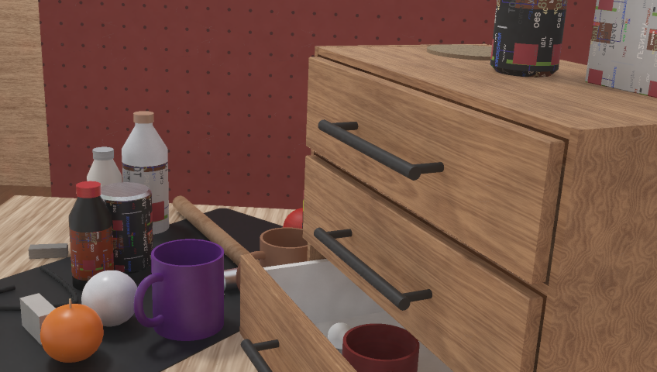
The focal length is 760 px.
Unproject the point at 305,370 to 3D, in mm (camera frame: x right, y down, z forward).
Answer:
(-21, 168, 691)

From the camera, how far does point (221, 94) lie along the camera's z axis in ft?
4.769

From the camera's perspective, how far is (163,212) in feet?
3.856

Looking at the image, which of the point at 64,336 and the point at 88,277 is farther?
the point at 88,277

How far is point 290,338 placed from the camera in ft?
2.364

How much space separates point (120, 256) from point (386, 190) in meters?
0.483

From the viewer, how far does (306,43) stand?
1.420 m

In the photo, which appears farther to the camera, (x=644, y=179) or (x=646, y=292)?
(x=646, y=292)

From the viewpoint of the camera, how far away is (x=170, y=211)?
4.197 ft

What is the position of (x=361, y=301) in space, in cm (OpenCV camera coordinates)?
(4.0, 14.0, 91.7)

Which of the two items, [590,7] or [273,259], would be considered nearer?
[273,259]

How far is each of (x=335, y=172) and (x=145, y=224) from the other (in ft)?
1.175

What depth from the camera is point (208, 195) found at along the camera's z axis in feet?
4.972

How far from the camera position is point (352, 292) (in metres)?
0.908

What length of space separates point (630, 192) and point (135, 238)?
0.691 meters

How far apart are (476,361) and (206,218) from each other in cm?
68.0

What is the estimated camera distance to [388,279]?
27.08 inches

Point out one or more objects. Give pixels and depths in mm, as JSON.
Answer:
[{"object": "can", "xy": [130, 225], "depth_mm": 1007}, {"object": "ball", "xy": [111, 297], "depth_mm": 855}, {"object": "bottle", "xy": [90, 235], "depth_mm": 951}, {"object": "coaster", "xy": [461, 51], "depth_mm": 798}]
